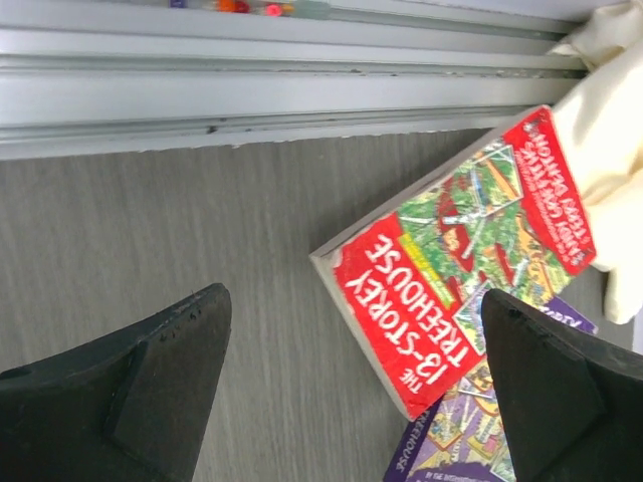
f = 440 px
- For the log: distance between the point at (x=614, y=311) and the point at (x=410, y=132)? Answer in cm. Return JSON.
- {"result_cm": 31.0}
- how about the point at (x=537, y=457), is it farther than 20 centimeters from the camera
Return JSON.
- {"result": false}
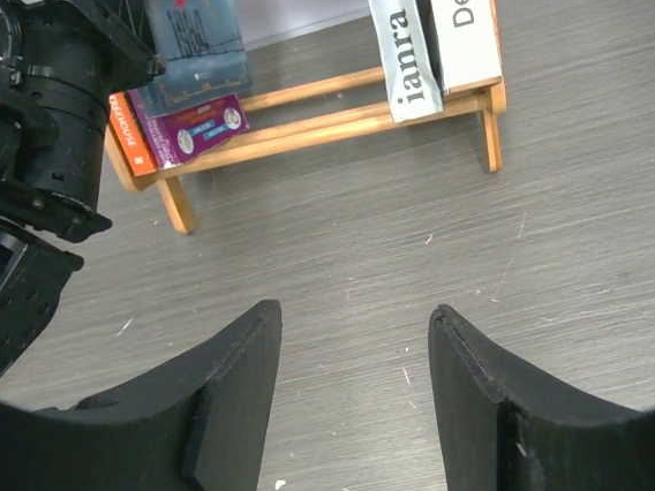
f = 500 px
- For the log: distance between the point at (x=379, y=312) and the point at (x=392, y=338)? Answer in cm. Return JSON.
- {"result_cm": 2.8}
- how about the point at (x=142, y=202), is it farther than 31 centimeters from the camera
Return JSON.
- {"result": true}
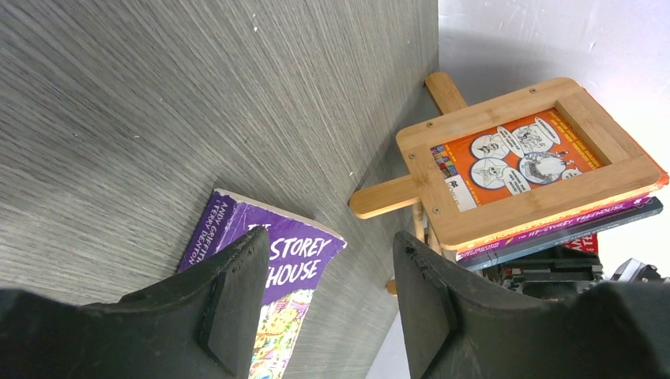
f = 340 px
- For the log: distance between the point at (x=161, y=48) and the point at (x=366, y=272)? Answer in cm. Return JSON.
- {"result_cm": 42.5}
- how about the point at (x=148, y=30), is it farther than 20 centimeters from the camera
Return JSON.
- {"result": false}
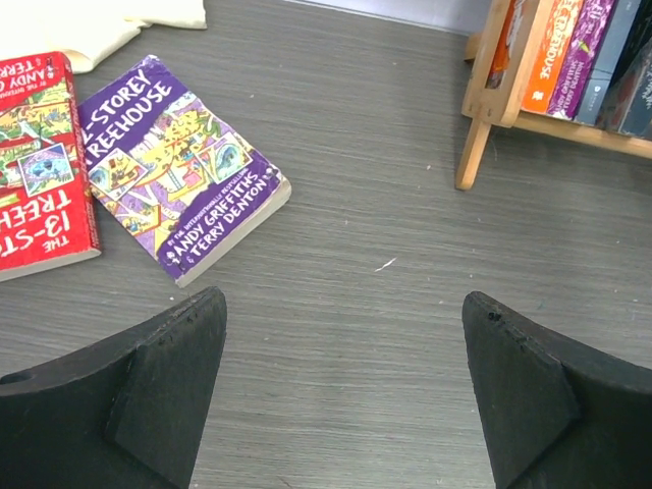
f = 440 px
- For the log: distance between the point at (x=333, y=130) and the point at (x=129, y=433)? Answer in cm. Return JSON.
- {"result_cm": 41.4}
- how about the point at (x=282, y=413), is it farther than 60 centimeters from the camera
Return JSON.
- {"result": false}
